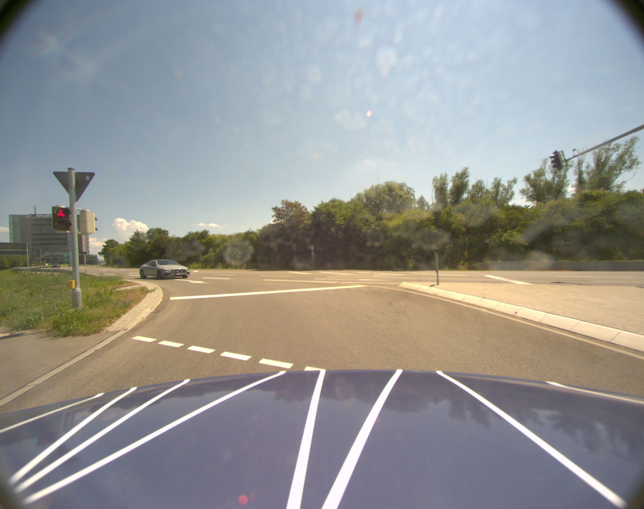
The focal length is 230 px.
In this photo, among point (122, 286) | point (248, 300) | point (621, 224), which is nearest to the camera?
point (248, 300)

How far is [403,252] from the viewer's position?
28.0 m

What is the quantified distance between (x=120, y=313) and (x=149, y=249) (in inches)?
2411

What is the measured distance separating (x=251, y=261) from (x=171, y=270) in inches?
908

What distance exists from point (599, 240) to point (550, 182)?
12687mm

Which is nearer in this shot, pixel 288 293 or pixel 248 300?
pixel 248 300

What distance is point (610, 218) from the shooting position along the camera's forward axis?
21.4 metres

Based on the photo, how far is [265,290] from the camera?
1034 cm

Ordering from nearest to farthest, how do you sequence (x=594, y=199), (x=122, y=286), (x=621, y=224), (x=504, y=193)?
(x=122, y=286)
(x=621, y=224)
(x=594, y=199)
(x=504, y=193)

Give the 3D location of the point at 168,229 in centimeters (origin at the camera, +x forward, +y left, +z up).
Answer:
(6278, 4297, 753)

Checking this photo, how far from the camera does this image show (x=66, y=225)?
5.32 m

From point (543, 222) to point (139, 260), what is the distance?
268ft

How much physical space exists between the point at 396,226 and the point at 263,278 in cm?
1726

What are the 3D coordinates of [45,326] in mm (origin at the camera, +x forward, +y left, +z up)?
(4981, 6117, -1531)

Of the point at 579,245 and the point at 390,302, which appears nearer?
the point at 390,302

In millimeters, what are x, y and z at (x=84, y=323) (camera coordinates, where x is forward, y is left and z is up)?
(5280, 5582, -1545)

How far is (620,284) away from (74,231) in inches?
790

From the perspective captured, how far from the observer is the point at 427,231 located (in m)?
25.4

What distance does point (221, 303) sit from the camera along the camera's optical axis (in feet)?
25.4

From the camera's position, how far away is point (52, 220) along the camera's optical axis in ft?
16.7

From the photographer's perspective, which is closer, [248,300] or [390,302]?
[390,302]

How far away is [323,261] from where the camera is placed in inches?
1266

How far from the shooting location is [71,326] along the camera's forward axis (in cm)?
485
